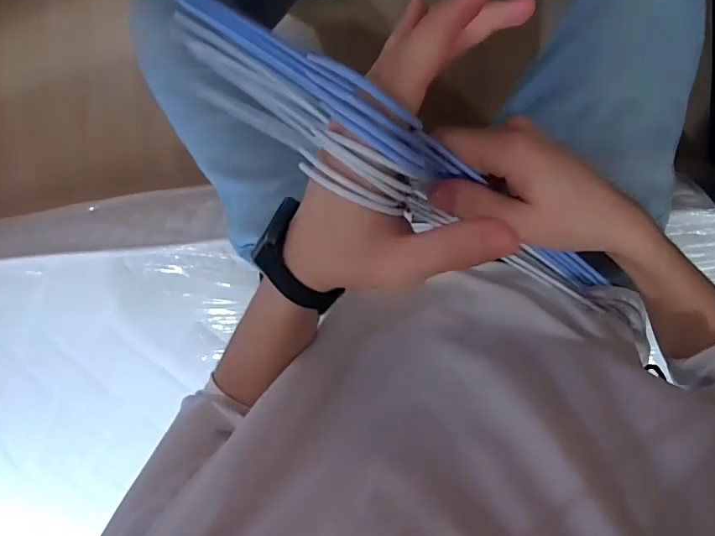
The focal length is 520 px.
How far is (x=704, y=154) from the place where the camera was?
93.3cm

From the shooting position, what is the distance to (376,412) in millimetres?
307

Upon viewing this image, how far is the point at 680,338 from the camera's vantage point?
342 millimetres

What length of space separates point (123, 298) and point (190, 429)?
1.319ft

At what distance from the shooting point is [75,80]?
101.3cm

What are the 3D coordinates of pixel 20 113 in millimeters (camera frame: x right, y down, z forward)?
(-828, -392, 1029)

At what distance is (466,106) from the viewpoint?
1012 mm

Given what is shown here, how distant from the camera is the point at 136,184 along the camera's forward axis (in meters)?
1.06

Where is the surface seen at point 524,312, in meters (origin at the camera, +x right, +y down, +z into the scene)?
(0.134, 0.035, 0.400)

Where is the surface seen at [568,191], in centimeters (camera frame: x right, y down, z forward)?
(11.8, -4.5, 27.3)

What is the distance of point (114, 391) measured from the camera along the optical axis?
732 millimetres

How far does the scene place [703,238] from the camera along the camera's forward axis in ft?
1.68

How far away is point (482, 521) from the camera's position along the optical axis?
217 mm

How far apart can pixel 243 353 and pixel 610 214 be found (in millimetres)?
256

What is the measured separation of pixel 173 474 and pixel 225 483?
0.04 m
